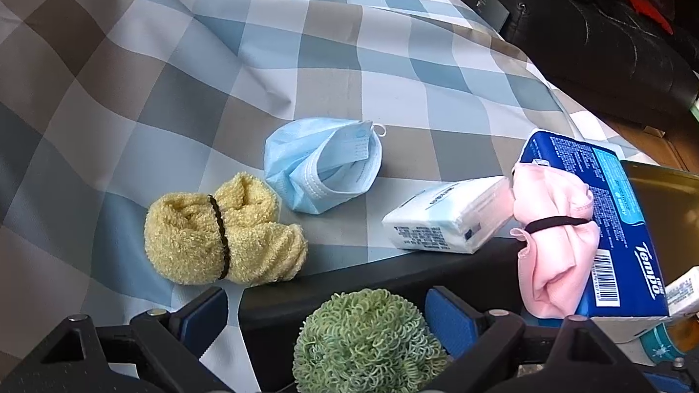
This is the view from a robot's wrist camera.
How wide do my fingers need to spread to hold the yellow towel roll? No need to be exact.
About 5 cm.
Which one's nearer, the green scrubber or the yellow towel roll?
The green scrubber.
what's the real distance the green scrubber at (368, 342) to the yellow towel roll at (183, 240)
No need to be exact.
About 11 cm.
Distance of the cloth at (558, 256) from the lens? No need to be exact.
About 16 cm.
